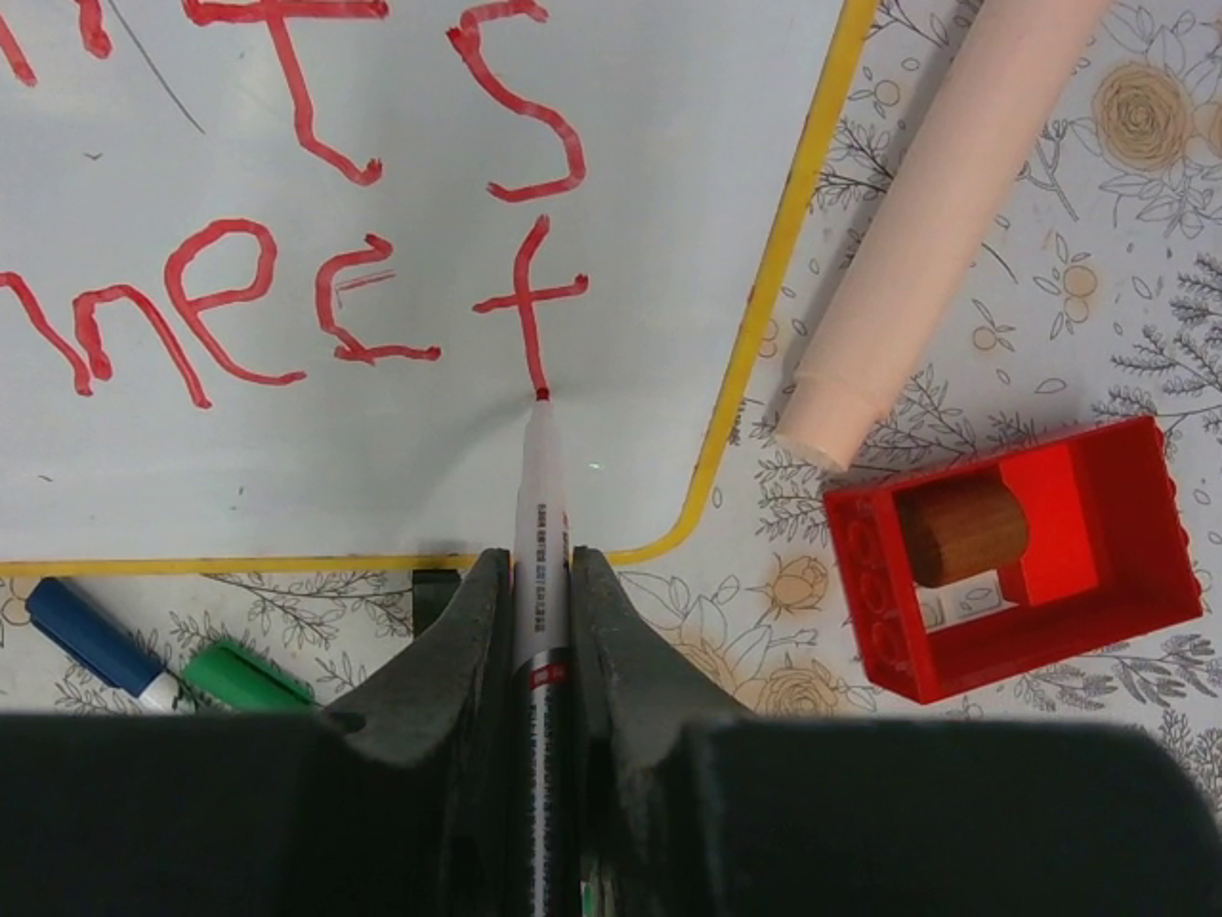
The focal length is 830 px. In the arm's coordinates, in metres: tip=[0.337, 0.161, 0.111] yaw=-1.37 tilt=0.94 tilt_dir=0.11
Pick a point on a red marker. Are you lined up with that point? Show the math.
Red marker: pixel (539, 488)
Going straight down, the gripper lands at: (541, 569)
Error right in the picture ≈ -0.001 m
Error up in the picture ≈ 0.015 m
Picture right, in the arm's axes = (cos(yaw), sin(yaw)) = (cos(-1.37), sin(-1.37)) = (0.199, -0.980)
Picture up, in the arm's axes = (-sin(yaw), cos(yaw)) = (0.980, 0.199)
Move = error right × picture right + error up × picture up = -0.001 × (0.199, -0.980) + 0.015 × (0.980, 0.199) = (0.015, 0.004) m
New position = tip + move = (0.337, 0.161) + (0.015, 0.004) = (0.352, 0.165) m
Length of the move = √(0.015² + 0.004²) = 0.016 m
Lined up (within 0.02 m)? 0.016 < 0.02, so yes
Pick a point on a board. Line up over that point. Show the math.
Board: pixel (111, 469)
Going straight down, the gripper lands at: (541, 569)
Error right in the picture ≈ -0.096 m
Error up in the picture ≈ 0.022 m
Picture right, in the arm's axes = (cos(yaw), sin(yaw)) = (cos(-1.37), sin(-1.37)) = (0.199, -0.980)
Picture up, in the arm's axes = (-sin(yaw), cos(yaw)) = (0.980, 0.199)
Move = error right × picture right + error up × picture up = -0.096 × (0.199, -0.980) + 0.022 × (0.980, 0.199) = (0.002, 0.098) m
New position = tip + move = (0.337, 0.161) + (0.002, 0.098) = (0.339, 0.259) m
Length of the move = √(0.002² + 0.098²) = 0.098 m
Lined up already (within 0.02 m)? 0.098 ≥ 0.02, so no
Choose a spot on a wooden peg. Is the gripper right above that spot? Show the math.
Wooden peg: pixel (965, 532)
Going straight down, the gripper lands at: (541, 569)
Error right in the picture ≈ 0.134 m
Error up in the picture ≈ 0.005 m
Picture right, in the arm's axes = (cos(yaw), sin(yaw)) = (cos(-1.37), sin(-1.37)) = (0.199, -0.980)
Picture up, in the arm's axes = (-sin(yaw), cos(yaw)) = (0.980, 0.199)
Move = error right × picture right + error up × picture up = 0.134 × (0.199, -0.980) + 0.005 × (0.980, 0.199) = (0.032, -0.130) m
New position = tip + move = (0.337, 0.161) + (0.032, -0.130) = (0.369, 0.031) m
Length of the move = √(0.032² + (-0.130)²) = 0.134 m
Lined up (within 0.02 m)? 0.134 ≥ 0.02, so no
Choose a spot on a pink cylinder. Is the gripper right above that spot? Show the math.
Pink cylinder: pixel (934, 213)
Going straight down, the gripper lands at: (541, 569)
Error right in the picture ≈ 0.129 m
Error up in the picture ≈ 0.101 m
Picture right, in the arm's axes = (cos(yaw), sin(yaw)) = (cos(-1.37), sin(-1.37)) = (0.199, -0.980)
Picture up, in the arm's axes = (-sin(yaw), cos(yaw)) = (0.980, 0.199)
Move = error right × picture right + error up × picture up = 0.129 × (0.199, -0.980) + 0.101 × (0.980, 0.199) = (0.125, -0.106) m
New position = tip + move = (0.337, 0.161) + (0.125, -0.106) = (0.462, 0.055) m
Length of the move = √(0.125² + (-0.106)²) = 0.164 m
Lined up (within 0.02 m)? 0.164 ≥ 0.02, so no
